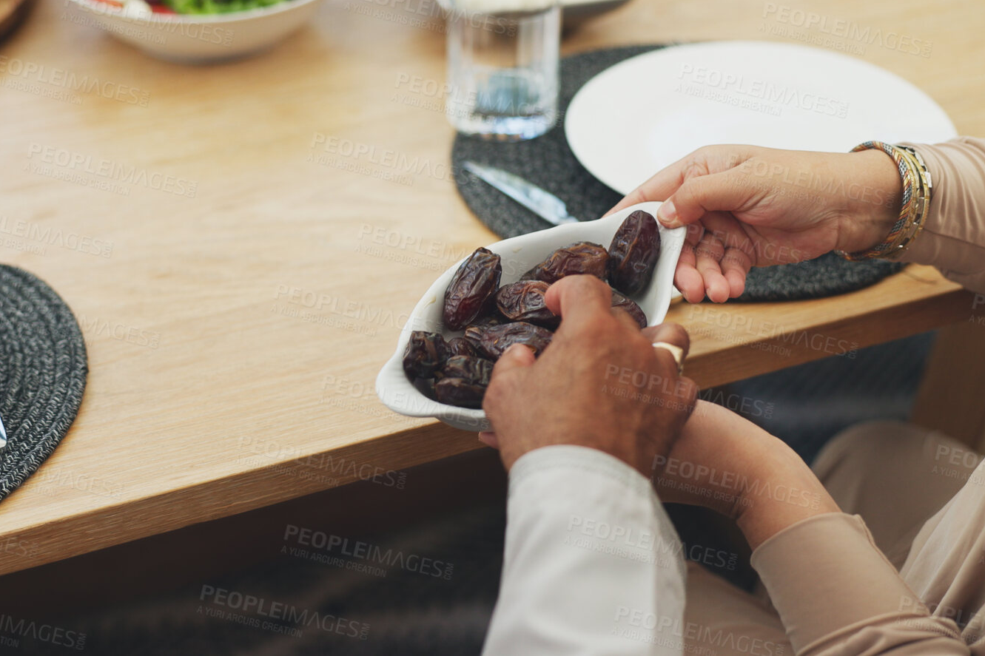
Comparing the white bowl of dates @ <519, 309> with the white dinner plate @ <738, 106> by longest dimension, the larger is the white dinner plate.
The black woven placemat @ <597, 197> and the white bowl of dates @ <519, 309> differ in depth, and the closer of them is the white bowl of dates.
At full length, the black woven placemat @ <597, 197> measures close to 31.9 centimetres.
